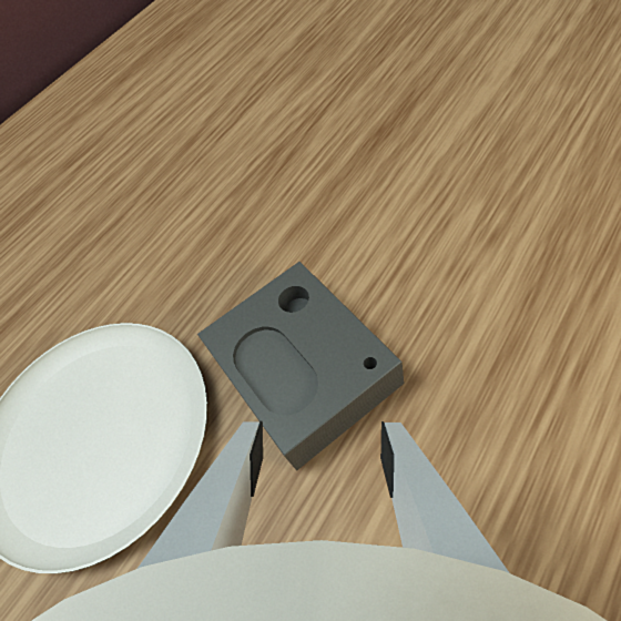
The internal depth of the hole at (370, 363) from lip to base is 1.2 centimetres.
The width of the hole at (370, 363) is 0.7 centimetres.
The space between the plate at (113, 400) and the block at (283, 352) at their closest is 1.0 centimetres.
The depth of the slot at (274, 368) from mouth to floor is 0.4 centimetres.
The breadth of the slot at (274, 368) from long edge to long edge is 3.0 centimetres.
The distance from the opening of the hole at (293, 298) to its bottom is 1.3 centimetres.
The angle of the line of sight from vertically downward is 35 deg.
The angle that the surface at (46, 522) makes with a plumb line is 90 deg.
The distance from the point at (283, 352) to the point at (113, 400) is 10.9 centimetres.
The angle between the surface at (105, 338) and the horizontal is 30 deg.
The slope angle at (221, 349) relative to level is 0 deg.
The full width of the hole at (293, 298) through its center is 1.8 centimetres.
